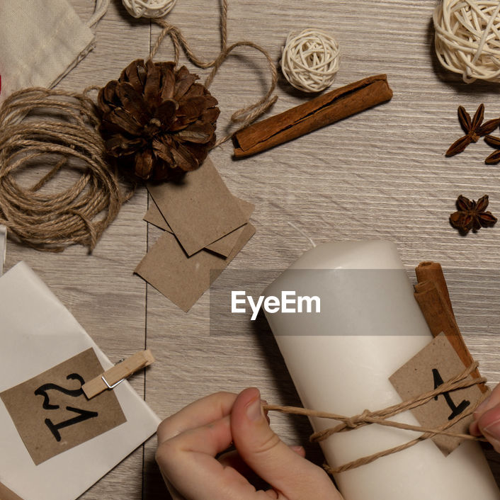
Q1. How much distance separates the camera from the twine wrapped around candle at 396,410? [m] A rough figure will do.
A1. Maybe 0.38 metres.

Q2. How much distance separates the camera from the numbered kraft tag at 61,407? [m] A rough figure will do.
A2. Maybe 0.45 metres.

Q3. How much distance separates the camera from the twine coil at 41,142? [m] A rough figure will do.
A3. Maybe 0.45 metres.

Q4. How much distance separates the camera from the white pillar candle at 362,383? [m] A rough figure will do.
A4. Maybe 0.39 metres.

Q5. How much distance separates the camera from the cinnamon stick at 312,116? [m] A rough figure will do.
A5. Maybe 0.46 metres.

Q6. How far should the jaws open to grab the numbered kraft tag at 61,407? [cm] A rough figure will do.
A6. It measures about 4 centimetres.

